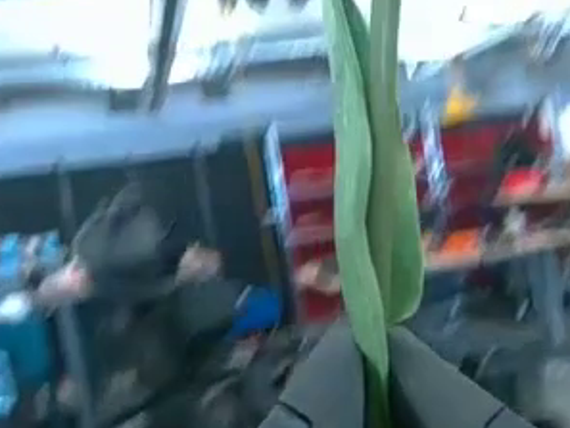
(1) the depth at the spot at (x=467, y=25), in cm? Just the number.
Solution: 419.9
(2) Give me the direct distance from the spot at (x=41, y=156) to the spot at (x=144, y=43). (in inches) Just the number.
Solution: 39.0
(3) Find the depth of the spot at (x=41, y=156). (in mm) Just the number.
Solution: 4065
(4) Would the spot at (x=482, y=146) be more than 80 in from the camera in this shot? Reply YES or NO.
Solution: YES
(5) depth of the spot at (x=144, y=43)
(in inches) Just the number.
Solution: 154.9
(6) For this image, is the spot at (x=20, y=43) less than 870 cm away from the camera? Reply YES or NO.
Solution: YES
